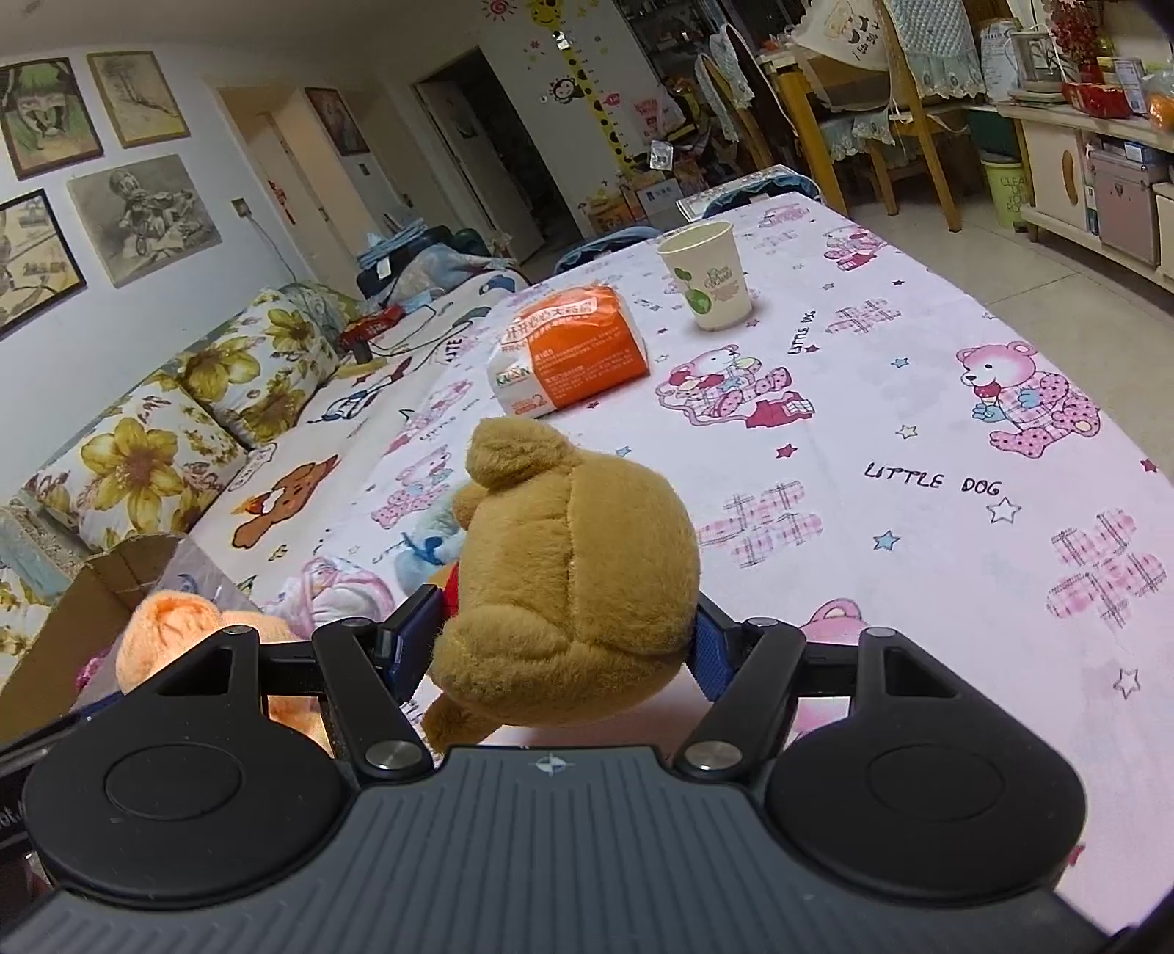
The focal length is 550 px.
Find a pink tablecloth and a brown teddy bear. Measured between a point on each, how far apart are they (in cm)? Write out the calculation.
Pink tablecloth: at (918, 412), depth ≈ 22.3 cm
Brown teddy bear: at (580, 580), depth ≈ 10.5 cm
Offset in the image plane ≈ 17.8 cm
Depth offset = 22.3 - 10.5 = 11.8 cm
Total distance = sqrt(offset in the image plane^2 + depth offset^2) = sqrt(17.8^2 + 11.8^2) = 21.4 cm
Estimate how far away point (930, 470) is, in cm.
19.2
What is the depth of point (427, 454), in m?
0.473
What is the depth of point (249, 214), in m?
1.677
